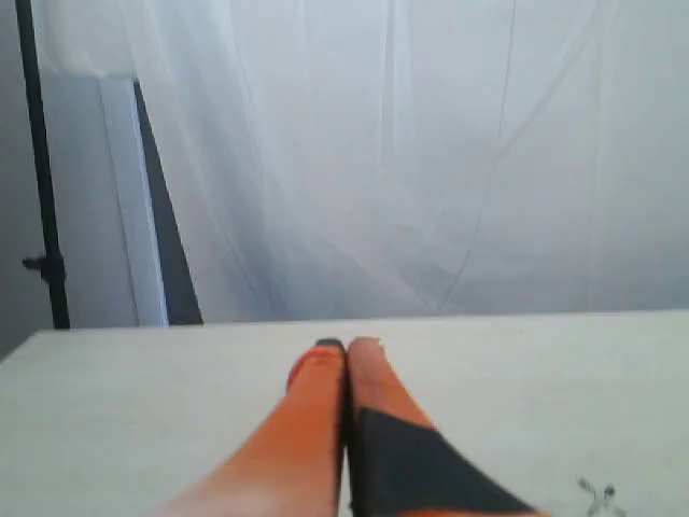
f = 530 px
* **viewer distance to the point at (314, 138) (cm):** 76.1
* **camera range to the point at (268, 125) (cm):** 75.9
* **greater camera distance (the point at (601, 237), the point at (563, 498)):** point at (601, 237)
* **the point at (121, 178) camera depth (cm):** 84.7
* **the point at (268, 125) distance from the point at (563, 498) (cm):** 57.2
* **depth to the point at (350, 110) (cm):** 74.6
* **depth of the point at (680, 136) (cm):** 73.7
